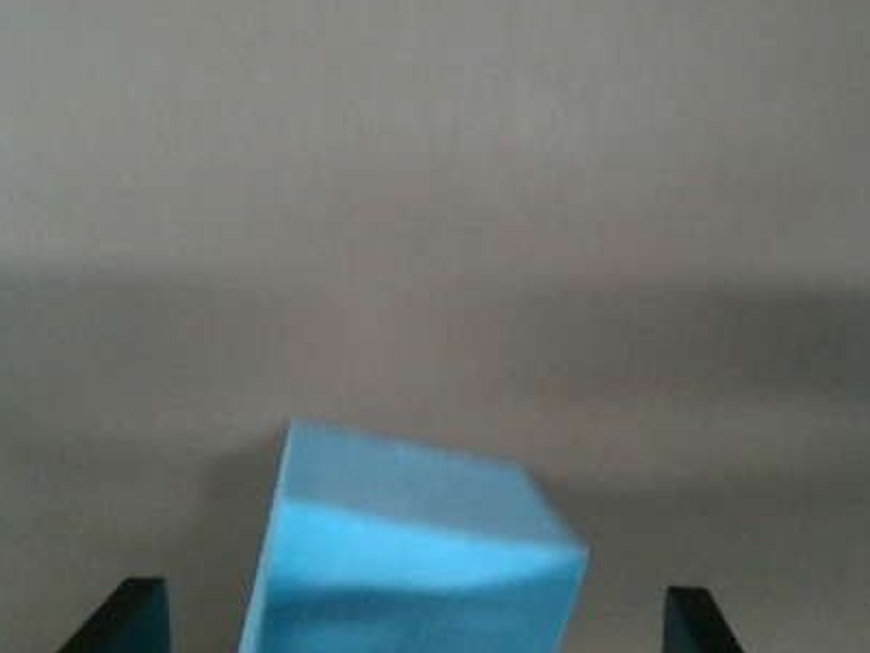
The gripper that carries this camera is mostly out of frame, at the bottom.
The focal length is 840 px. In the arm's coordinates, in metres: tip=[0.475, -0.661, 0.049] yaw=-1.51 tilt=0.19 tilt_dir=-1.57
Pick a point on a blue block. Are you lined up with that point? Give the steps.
Blue block: pixel (400, 645)
Where the gripper would land: (418, 635)
Offset right in the picture ≈ -0.004 m
Offset up in the picture ≈ 0.002 m
Picture right, in the arm's axes = (cos(yaw), sin(yaw)) = (cos(-1.51), sin(-1.51)) = (0.061, -0.998)
Picture up, in the arm's axes = (-sin(yaw), cos(yaw)) = (0.998, 0.061)
Move = offset right × picture right + offset up × picture up = -0.004 × (0.061, -0.998) + 0.002 × (0.998, 0.061) = (0.002, 0.004) m
Target = tip + move = (0.475, -0.661) + (0.002, 0.004) = (0.477, -0.657) m
Distance to move = √(0.002² + 0.004²) = 0.004 m
Lined up (within 0.02 m)? 0.004 < 0.02, so yes
